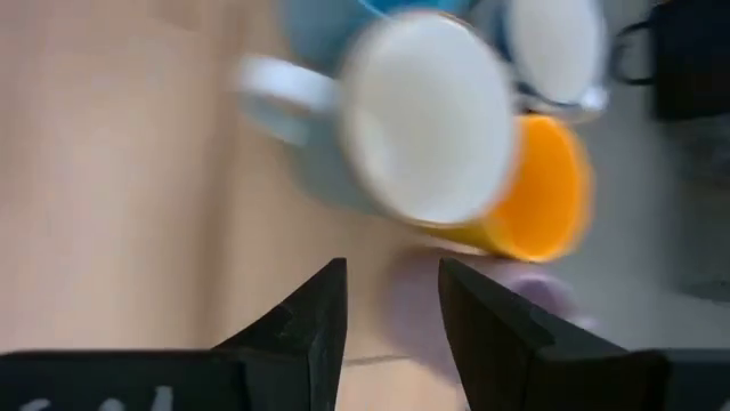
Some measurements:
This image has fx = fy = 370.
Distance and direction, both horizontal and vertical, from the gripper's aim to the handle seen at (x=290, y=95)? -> left: 4.0 centimetres and up: 4.5 centimetres
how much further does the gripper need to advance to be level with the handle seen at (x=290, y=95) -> approximately 6.5 centimetres
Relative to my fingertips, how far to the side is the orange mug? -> right: 10.0 centimetres
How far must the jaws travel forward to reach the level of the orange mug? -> approximately 12.7 centimetres
